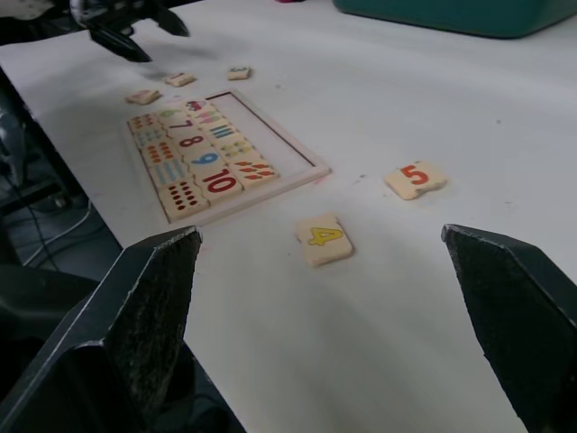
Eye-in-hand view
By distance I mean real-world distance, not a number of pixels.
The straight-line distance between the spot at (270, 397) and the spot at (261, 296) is 5.3 centimeters.
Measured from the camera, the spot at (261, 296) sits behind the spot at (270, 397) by 4.0 centimeters.
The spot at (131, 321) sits 6.2 centimeters from the camera.
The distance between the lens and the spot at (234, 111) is 35.6 centimeters.
